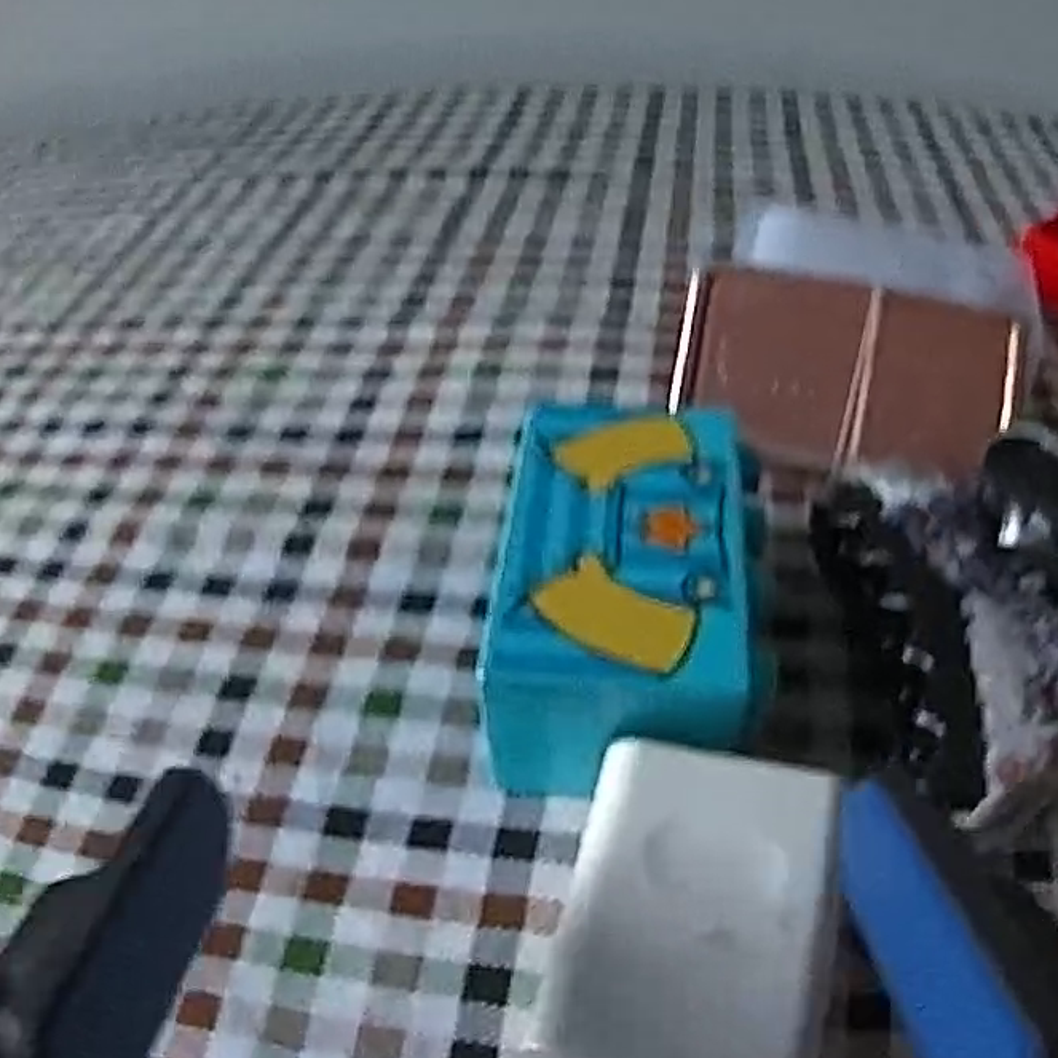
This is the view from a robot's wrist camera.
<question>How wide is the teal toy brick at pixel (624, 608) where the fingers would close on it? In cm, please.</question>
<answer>3.9 cm</answer>
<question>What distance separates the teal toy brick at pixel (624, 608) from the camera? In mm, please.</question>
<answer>136 mm</answer>
